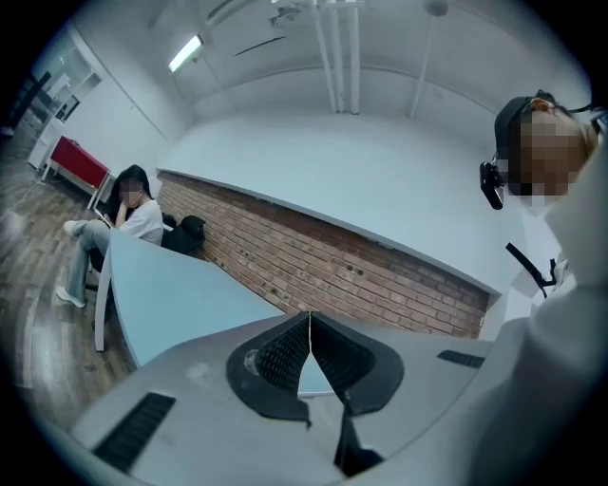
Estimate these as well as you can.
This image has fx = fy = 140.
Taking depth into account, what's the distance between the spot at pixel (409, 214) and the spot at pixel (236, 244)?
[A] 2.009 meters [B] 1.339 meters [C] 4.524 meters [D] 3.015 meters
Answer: B
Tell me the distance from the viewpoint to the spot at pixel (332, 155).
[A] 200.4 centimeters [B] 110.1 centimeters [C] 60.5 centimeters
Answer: B
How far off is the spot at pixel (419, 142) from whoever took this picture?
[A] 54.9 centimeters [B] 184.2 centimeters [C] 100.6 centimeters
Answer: C
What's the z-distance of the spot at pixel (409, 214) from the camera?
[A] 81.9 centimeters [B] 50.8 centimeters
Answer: A
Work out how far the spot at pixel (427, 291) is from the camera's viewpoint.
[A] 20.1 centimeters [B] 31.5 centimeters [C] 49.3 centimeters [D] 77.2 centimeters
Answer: D
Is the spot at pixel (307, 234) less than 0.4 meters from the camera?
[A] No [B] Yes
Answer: A
